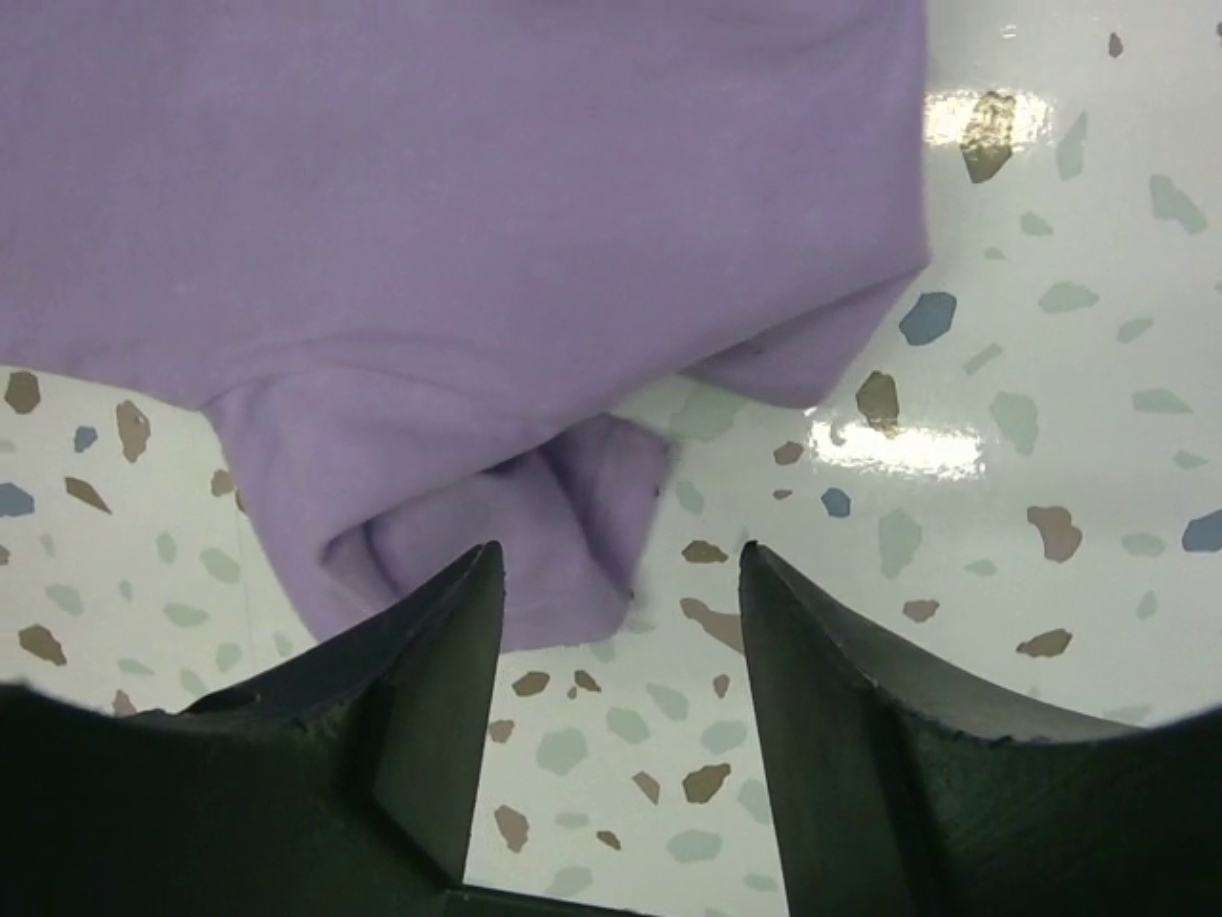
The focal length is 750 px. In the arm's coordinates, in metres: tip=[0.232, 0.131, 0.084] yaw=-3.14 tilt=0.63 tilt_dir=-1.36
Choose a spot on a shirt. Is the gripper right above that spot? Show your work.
Shirt: at (478, 230)
Going straight down, the gripper lands at: (660, 464)
Gap right in the picture ≈ -0.051 m
Gap up in the picture ≈ 0.066 m
Picture right, in the arm's axes = (cos(yaw), sin(yaw)) = (cos(-3.14), sin(-3.14)) = (-1.000, -0.002)
Picture up, in the arm's axes = (-sin(yaw), cos(yaw)) = (0.002, -1.000)
Move = gap right × picture right + gap up × picture up = -0.051 × (-1.000, -0.002) + 0.066 × (0.002, -1.000) = (0.051, -0.066) m
New position = tip + move = (0.232, 0.131) + (0.051, -0.066) = (0.283, 0.065) m
Length of the move = √(0.051² + (-0.066)²) = 0.083 m
Lined up (within 0.02 m)? 0.083 ≥ 0.02, so no
